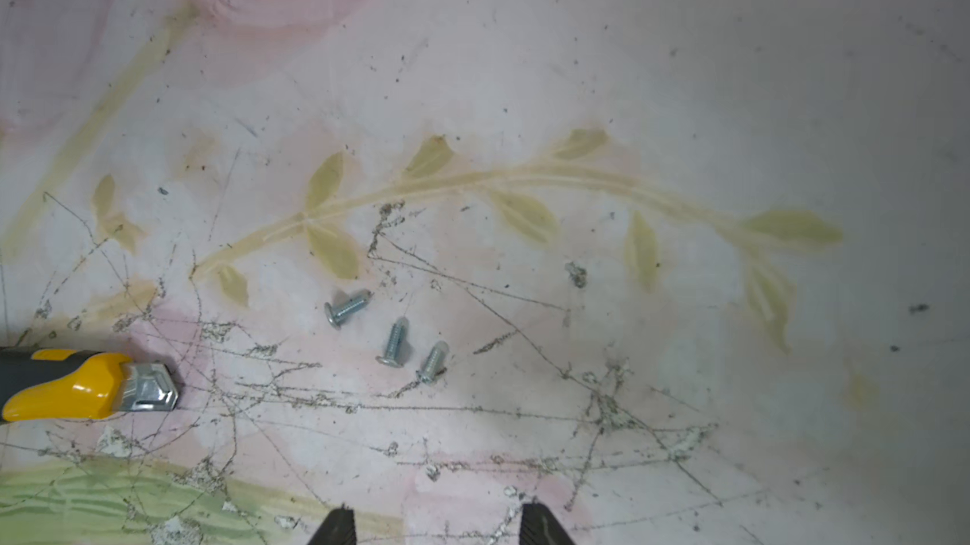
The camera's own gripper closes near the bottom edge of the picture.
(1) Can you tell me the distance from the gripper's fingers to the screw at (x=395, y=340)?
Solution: The screw at (x=395, y=340) is 7.2 centimeters away.
